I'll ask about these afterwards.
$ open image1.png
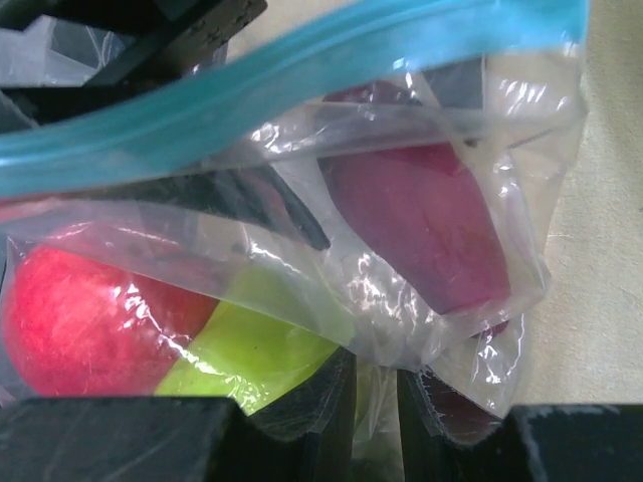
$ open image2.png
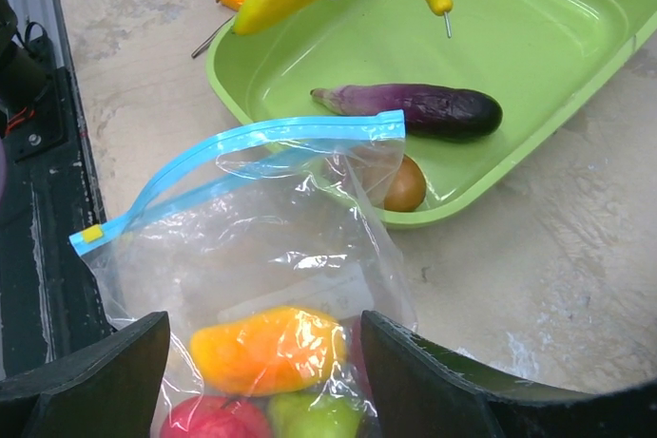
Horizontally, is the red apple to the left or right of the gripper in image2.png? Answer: left
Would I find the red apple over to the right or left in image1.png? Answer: left
